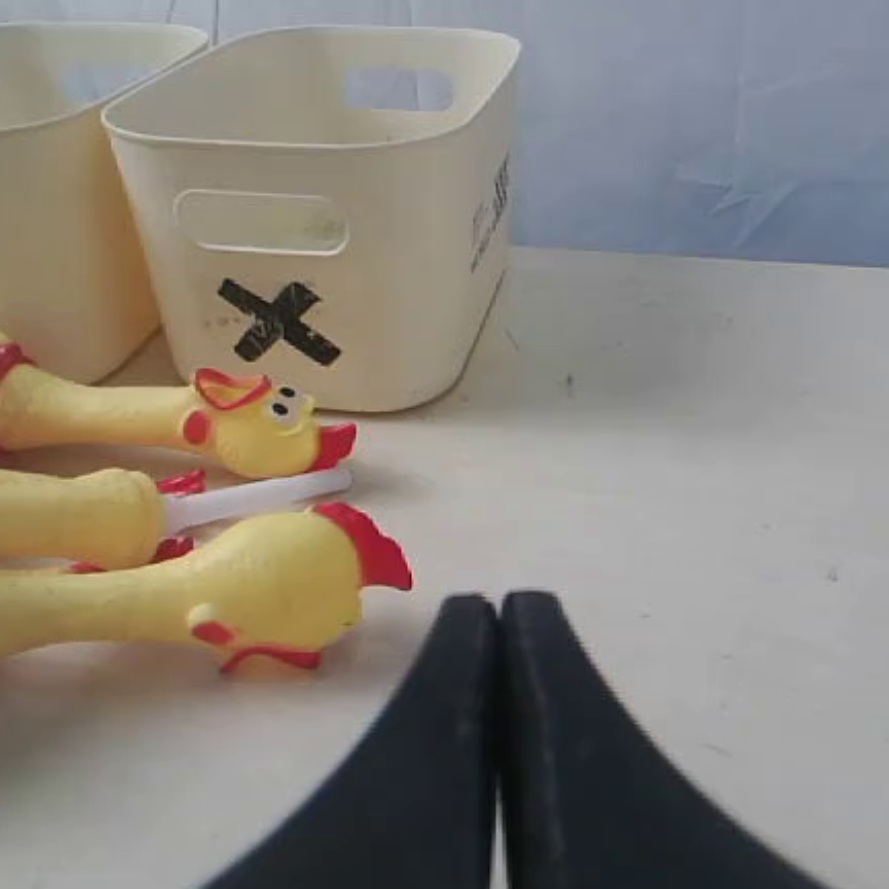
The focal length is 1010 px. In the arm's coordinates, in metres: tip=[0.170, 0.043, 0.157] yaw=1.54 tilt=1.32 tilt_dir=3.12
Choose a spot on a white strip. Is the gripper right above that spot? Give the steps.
White strip: at (254, 494)
Spot straight below the gripper: below the picture
Error right in the picture ≈ -0.104 m
Error up in the picture ≈ 0.250 m
Picture right, in the arm's axes = (cos(yaw), sin(yaw)) = (cos(1.54), sin(1.54)) = (0.031, 1.000)
Picture up, in the arm's axes = (-sin(yaw), cos(yaw)) = (-1.000, 0.031)
Move = error right · picture right + error up · picture up = -0.104 · (0.031, 1.000) + 0.250 · (-1.000, 0.031) = (-0.253, -0.096) m
New position = tip + move = (0.170, 0.043) + (-0.253, -0.096) = (-0.083, -0.053) m
Length of the move = √((-0.253)² + (-0.096)²) = 0.271 m
Lined up (within 0.02 m)? 0.271 ≥ 0.02, so no
